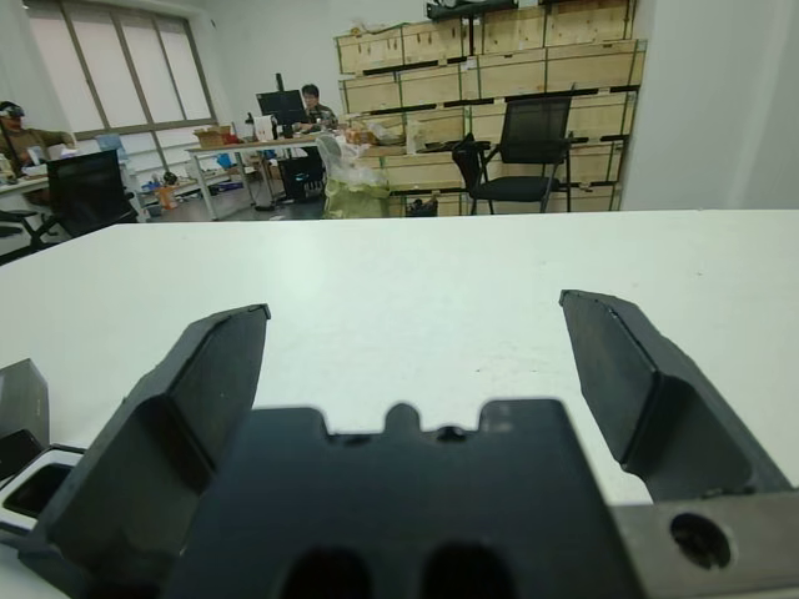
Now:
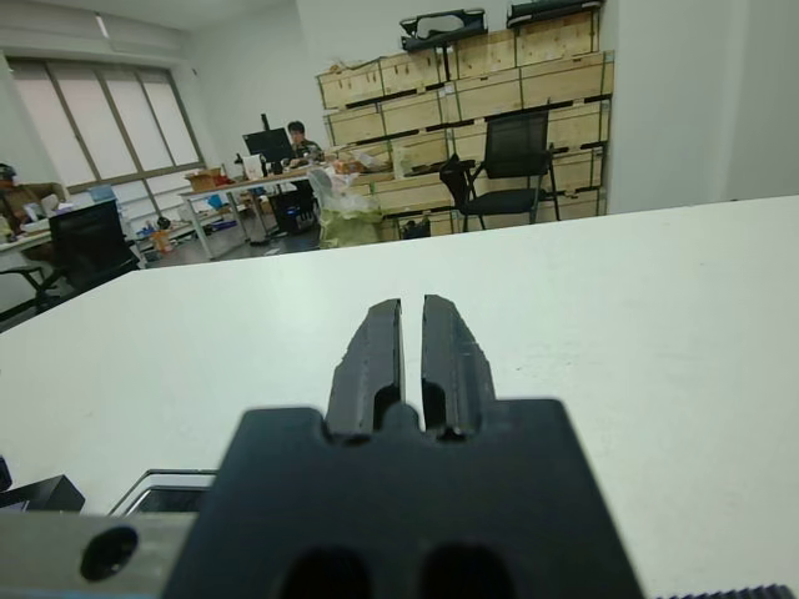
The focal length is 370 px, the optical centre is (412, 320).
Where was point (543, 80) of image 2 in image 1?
[570, 64]
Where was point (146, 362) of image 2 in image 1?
[98, 321]
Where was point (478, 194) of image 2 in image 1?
[490, 178]
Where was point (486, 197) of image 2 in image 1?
[498, 182]
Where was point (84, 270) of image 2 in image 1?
[86, 219]
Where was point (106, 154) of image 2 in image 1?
[117, 102]
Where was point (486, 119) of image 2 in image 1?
[506, 99]
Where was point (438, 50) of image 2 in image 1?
[464, 21]
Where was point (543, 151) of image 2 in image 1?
[562, 139]
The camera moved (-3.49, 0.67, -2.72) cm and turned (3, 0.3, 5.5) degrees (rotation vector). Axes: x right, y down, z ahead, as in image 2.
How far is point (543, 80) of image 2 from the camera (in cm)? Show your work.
Match in image 1: (570, 64)
Lens distortion: small
With the camera's turn undone = (570, 64) rotated by (-3, -0.3, -5.5) degrees = (539, 79)
Disparity in x = 539 - 543 = -4 px, too small to triangulate
Depth: about 239.7 cm
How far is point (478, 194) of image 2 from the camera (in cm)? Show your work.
Match in image 1: (490, 178)
Lens distortion: small
With the camera's turn undone = (490, 178) rotated by (-3, -0.3, -5.5) degrees = (474, 193)
Disparity in x = 474 - 478 = -4 px, too small to triangulate
Depth: about 260.0 cm
